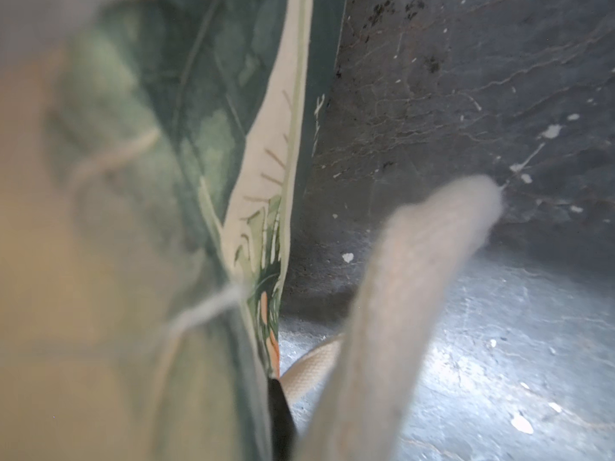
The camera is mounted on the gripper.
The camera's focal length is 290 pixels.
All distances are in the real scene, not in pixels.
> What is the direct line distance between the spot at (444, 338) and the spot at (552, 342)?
44 mm.
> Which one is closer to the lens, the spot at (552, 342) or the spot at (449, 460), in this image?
The spot at (552, 342).
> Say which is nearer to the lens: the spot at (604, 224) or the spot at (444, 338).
The spot at (604, 224).
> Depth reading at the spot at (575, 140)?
143 mm.
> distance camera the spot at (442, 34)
165 mm.
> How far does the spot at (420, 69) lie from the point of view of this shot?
171 mm.
